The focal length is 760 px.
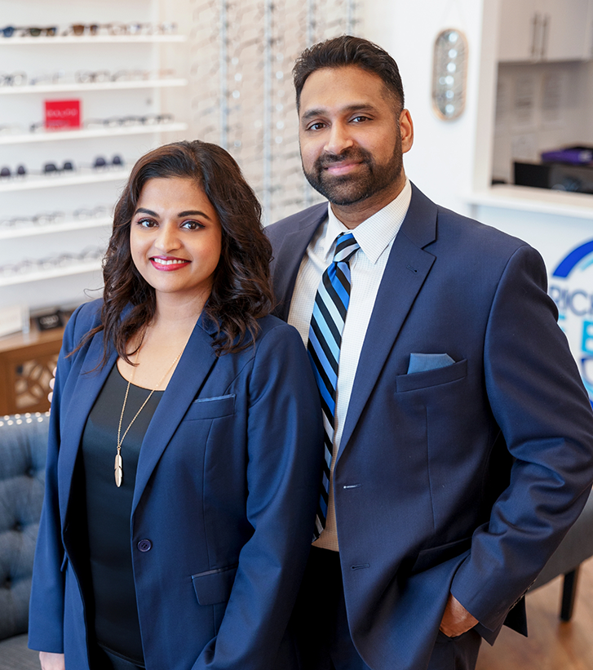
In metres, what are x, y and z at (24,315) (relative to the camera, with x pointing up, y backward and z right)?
(0.10, -3.96, -1.42)

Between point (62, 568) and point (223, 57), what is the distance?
3.32m

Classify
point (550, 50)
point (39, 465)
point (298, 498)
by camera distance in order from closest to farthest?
point (298, 498) < point (39, 465) < point (550, 50)

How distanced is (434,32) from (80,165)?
7.22ft

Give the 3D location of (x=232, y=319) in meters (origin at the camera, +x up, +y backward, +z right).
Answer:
(0.03, -1.51, -0.13)

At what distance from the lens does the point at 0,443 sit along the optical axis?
2.02 meters

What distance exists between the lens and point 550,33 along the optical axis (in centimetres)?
600

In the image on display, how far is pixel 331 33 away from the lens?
5.20 meters

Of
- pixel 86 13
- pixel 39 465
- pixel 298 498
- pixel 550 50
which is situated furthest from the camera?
pixel 550 50

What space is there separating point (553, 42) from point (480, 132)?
2.25 m

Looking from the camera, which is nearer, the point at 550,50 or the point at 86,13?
the point at 86,13

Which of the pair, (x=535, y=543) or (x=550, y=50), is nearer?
(x=535, y=543)

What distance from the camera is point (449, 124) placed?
451 centimetres

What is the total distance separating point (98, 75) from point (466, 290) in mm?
3256

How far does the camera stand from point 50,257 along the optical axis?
4.24m

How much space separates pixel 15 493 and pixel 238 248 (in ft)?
3.35

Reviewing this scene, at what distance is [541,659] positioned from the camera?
8.87ft

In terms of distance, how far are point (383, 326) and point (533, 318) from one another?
282 mm

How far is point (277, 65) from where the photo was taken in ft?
15.8

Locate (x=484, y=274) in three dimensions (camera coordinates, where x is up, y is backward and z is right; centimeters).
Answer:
(11, -143, 36)

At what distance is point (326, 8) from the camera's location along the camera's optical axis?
5.13m

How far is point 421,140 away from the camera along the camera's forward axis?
469 cm

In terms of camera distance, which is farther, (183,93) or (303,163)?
(183,93)
